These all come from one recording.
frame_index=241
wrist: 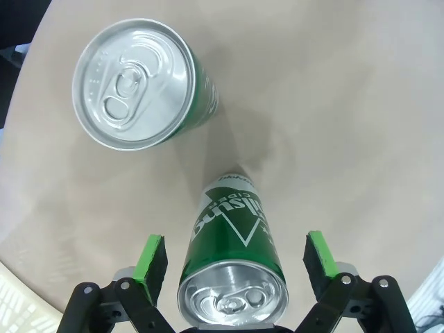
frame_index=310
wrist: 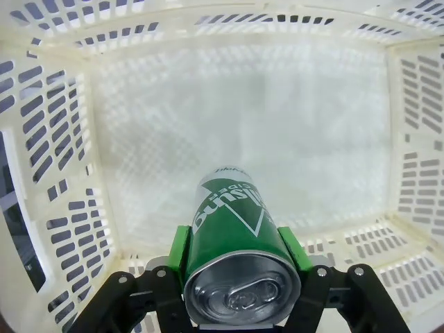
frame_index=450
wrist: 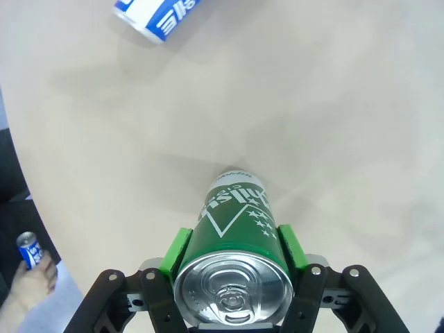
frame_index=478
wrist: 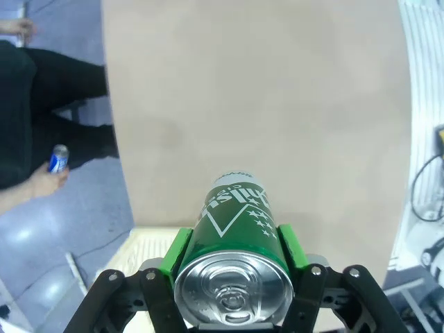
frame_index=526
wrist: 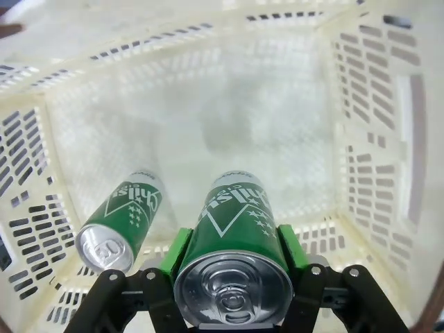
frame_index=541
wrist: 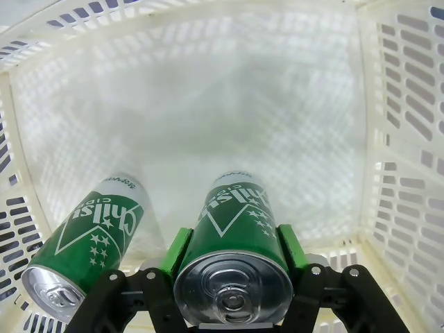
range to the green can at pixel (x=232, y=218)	0.125 m
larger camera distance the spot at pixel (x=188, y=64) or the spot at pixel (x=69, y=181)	the spot at pixel (x=69, y=181)
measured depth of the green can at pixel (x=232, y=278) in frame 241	0.100 m
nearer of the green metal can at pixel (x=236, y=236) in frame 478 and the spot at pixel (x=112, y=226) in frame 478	the green metal can at pixel (x=236, y=236) in frame 478
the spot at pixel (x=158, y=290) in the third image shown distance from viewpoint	0.090 m
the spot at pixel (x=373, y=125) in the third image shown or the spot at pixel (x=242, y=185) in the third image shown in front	the spot at pixel (x=242, y=185) in the third image shown
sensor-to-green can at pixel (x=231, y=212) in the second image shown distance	0.129 m
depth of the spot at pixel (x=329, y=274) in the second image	0.095 m
